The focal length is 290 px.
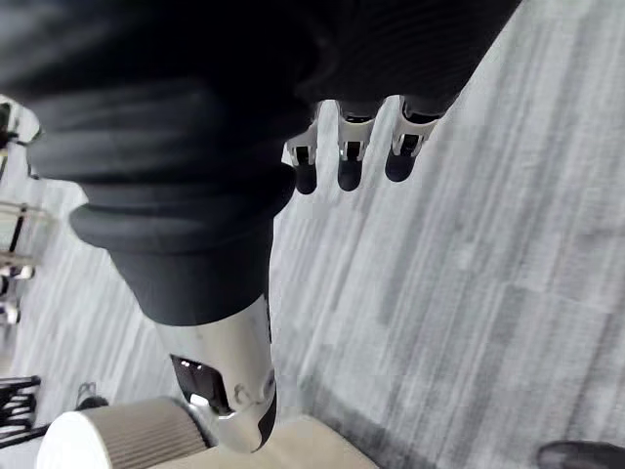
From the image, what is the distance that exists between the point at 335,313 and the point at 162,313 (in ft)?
2.064

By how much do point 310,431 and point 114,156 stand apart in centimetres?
69.3

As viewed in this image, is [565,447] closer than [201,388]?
No

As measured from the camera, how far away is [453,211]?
0.562 metres

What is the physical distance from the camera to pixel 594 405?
0.413 m

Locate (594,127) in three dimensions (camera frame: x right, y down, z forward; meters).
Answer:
(0.470, -0.193, 0.469)

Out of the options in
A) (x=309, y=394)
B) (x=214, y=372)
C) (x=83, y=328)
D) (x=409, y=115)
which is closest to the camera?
(x=214, y=372)

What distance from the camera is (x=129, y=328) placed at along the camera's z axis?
1.154m

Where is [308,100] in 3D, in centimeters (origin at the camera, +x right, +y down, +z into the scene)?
(0.1, -3.0, 6.1)

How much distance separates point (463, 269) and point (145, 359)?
1066 mm

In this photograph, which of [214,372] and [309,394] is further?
[309,394]

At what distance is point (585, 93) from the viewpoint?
0.483 m

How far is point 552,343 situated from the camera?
45.3 cm

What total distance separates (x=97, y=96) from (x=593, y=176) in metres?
0.648

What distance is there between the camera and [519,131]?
0.527 meters

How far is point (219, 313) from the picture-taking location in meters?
0.064

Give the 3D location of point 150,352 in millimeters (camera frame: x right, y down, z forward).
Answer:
(-546, 376, 1048)

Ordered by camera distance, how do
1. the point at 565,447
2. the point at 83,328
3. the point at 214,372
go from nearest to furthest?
the point at 214,372 < the point at 565,447 < the point at 83,328

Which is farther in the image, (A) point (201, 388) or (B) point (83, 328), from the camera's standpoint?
(B) point (83, 328)

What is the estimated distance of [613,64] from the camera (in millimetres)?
464

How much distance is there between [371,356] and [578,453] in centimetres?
33.0

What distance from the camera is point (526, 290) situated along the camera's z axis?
18.96 inches
